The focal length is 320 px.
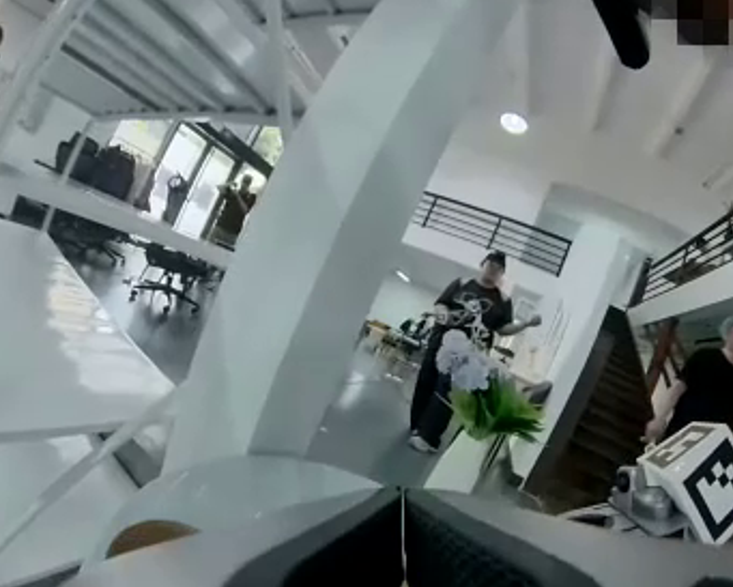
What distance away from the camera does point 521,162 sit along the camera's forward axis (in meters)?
5.657

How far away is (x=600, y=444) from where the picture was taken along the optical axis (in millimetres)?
2194

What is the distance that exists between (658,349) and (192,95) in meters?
4.728

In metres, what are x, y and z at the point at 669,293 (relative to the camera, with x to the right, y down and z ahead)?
(3.874, -0.104, 3.176)

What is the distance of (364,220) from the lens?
591 mm

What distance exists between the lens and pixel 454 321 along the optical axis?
2219 mm

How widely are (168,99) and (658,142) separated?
6.651m

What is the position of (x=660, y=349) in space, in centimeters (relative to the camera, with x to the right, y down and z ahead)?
(351.2, 59.1, 294.8)

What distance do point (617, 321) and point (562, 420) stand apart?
3.288 meters

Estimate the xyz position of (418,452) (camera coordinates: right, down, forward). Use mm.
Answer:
(346, 1107, 2068)

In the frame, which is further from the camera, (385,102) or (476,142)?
(476,142)

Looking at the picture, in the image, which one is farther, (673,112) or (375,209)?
(673,112)

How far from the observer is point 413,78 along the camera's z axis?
55.4 centimetres

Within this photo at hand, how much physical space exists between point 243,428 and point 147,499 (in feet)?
0.752

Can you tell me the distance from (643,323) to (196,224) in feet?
21.965

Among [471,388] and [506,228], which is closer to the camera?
[471,388]

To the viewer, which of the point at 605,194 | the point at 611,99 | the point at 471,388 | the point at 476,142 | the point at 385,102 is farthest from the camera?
the point at 476,142

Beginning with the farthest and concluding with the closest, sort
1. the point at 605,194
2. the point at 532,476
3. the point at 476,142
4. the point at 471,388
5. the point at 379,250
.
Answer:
the point at 476,142
the point at 605,194
the point at 532,476
the point at 379,250
the point at 471,388

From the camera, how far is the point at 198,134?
453.0cm

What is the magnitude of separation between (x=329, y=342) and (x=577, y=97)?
6.359 meters

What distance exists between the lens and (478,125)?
609.6 cm

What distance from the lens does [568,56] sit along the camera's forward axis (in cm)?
389.8

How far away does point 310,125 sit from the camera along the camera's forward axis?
2.036 feet
